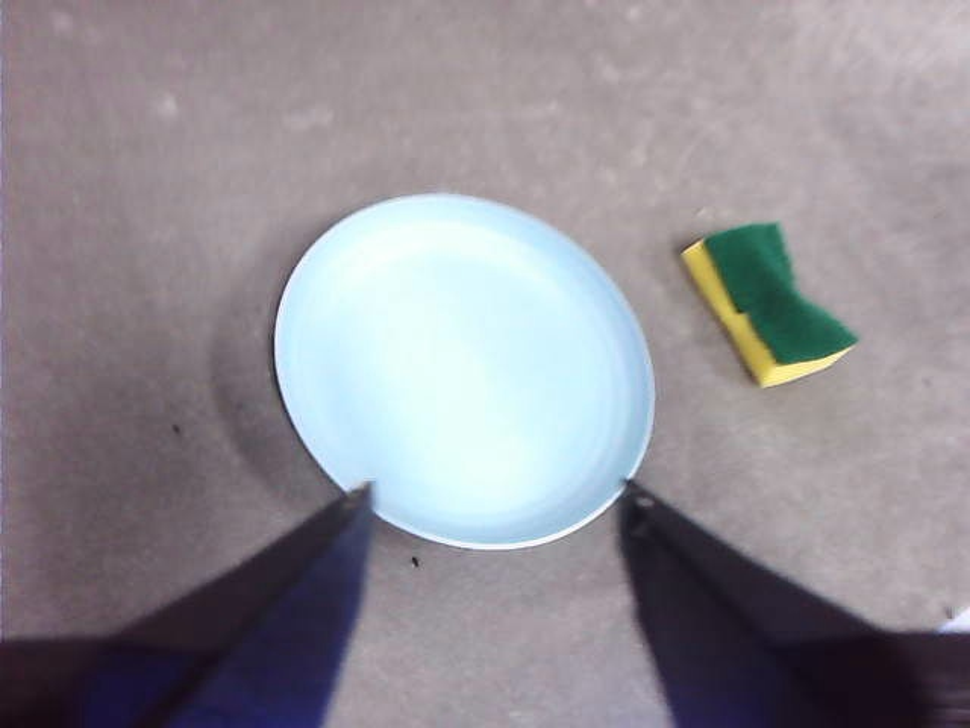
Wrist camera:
I need to center on the blue plate @ (463, 360). Shift left or right?
Left
Please report the left/right offset of the sponge @ (785, 337) from the gripper.
Right: 18.2 cm
How far ahead, along the approach direction, is the blue plate @ (463, 360) from the gripper fingers?
23.9 cm
Would moving the gripper 19 cm in its pointing direction leave it still before the sponge @ (785, 337)? Return a boolean.
True
